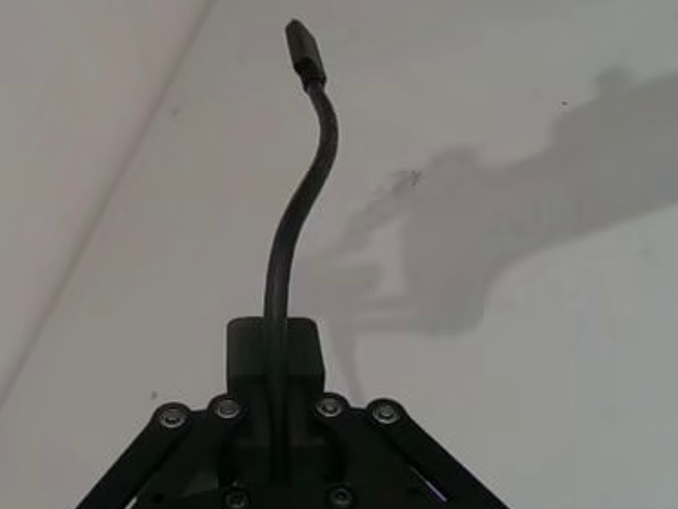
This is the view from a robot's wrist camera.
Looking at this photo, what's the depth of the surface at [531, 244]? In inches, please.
12.1
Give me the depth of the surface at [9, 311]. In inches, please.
15.3
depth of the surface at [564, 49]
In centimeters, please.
35.9
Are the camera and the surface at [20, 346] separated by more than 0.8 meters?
no
